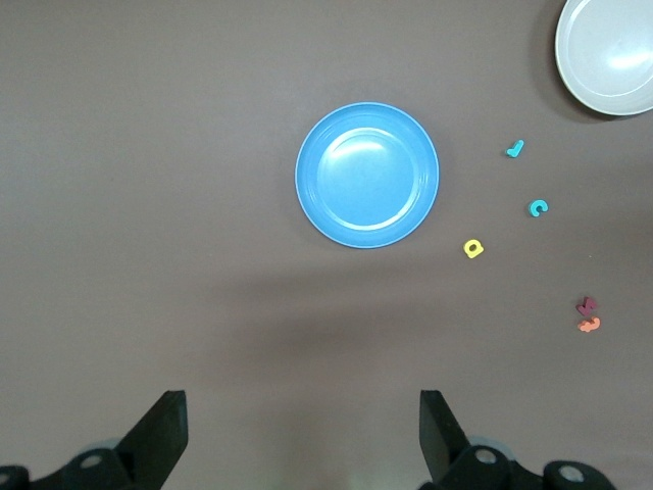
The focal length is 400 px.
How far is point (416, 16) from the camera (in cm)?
52.8
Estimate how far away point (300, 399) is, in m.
0.62
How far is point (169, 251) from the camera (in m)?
0.58
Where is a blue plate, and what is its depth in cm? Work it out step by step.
Position in the image: (365, 173)
Edge pixels: (366, 102), (366, 247)
Size in pixels = 247 − 102 = 145 px
Actual size ≈ 19.7 cm
Distance = focal length × actual size ÷ size in pixels = 400 × 19.7 ÷ 145 = 54.3 cm
